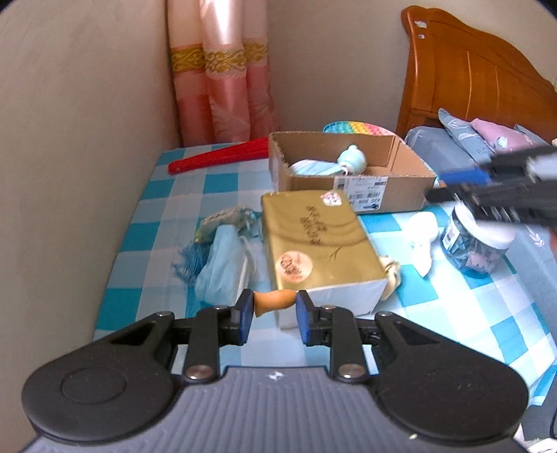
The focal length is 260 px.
point [170, 239] vs point [282, 320] depth delta: 0.094 meters.
point [183, 138] z-depth: 0.622 meters.
point [432, 37] depth (from camera): 0.750 meters.
point [160, 176] distance to camera: 0.427 meters.
